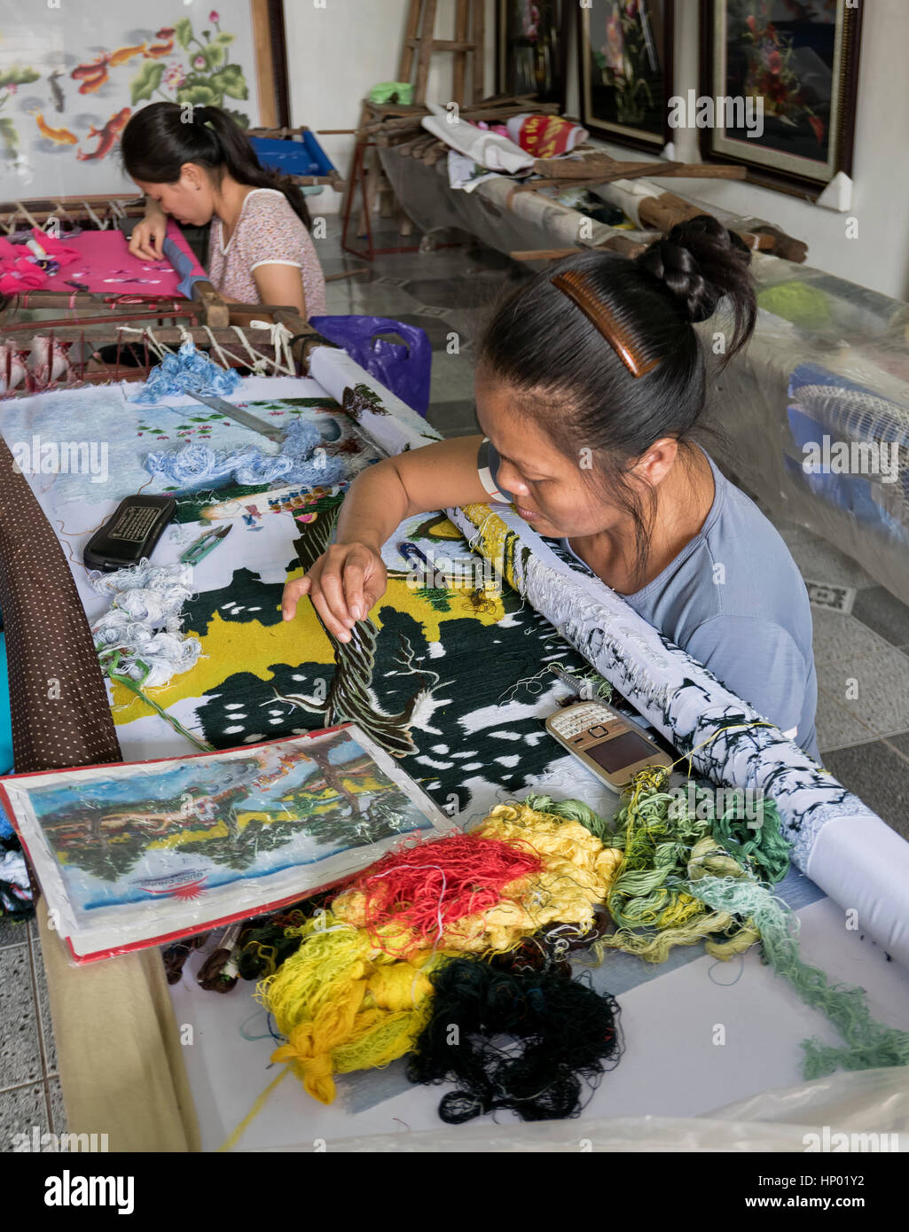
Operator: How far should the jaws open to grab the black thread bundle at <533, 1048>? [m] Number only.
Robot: 0.119
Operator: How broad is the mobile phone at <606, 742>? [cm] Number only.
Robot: 4.8
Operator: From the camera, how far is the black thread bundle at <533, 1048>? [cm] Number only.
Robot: 87.0
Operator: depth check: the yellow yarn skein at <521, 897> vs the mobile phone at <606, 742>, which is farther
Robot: mobile phone
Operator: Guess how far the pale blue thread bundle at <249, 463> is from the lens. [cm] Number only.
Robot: 155.0
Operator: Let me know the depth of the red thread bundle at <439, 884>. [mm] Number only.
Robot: 937
